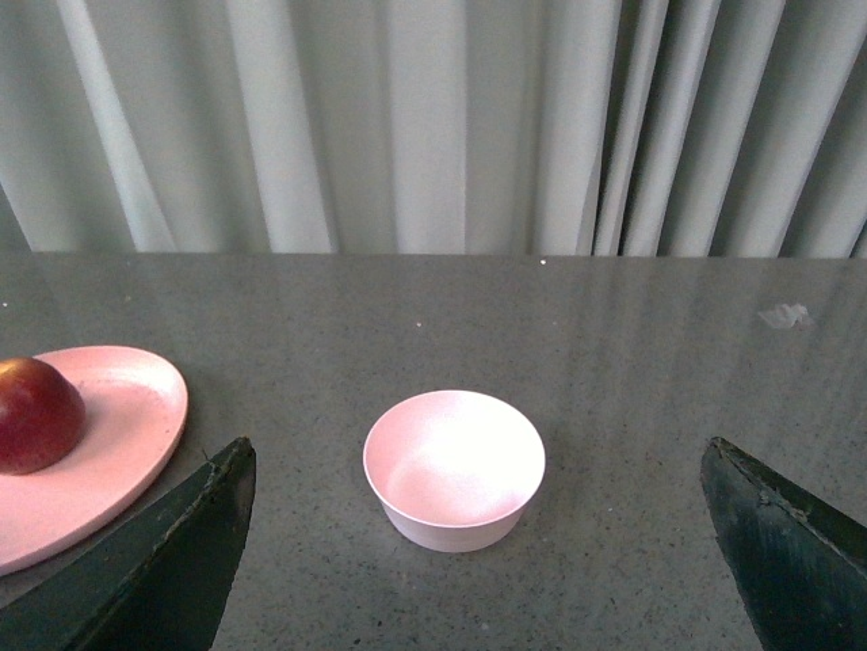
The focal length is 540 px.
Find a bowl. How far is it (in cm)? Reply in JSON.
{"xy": [454, 467], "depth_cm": 40.8}
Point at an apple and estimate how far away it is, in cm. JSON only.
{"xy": [33, 415], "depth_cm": 37.9}
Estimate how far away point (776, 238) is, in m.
0.668
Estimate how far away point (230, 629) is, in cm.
30.5
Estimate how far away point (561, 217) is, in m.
0.671
